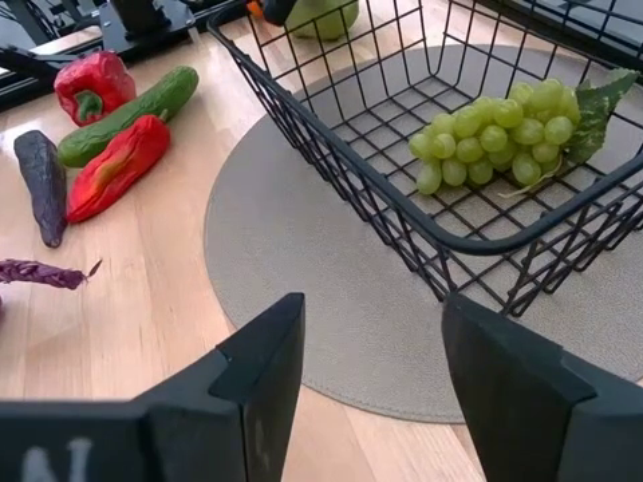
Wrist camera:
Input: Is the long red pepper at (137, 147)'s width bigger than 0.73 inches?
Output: Yes.
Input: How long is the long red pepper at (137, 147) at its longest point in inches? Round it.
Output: close to 5 inches
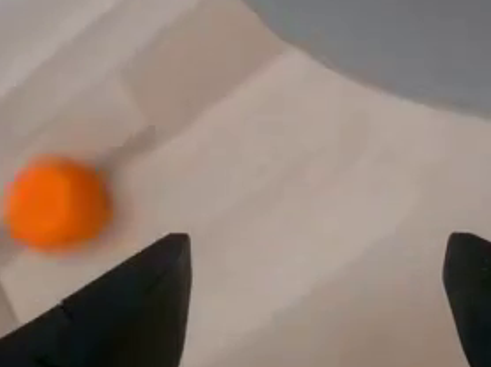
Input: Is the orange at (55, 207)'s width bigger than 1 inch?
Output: Yes.
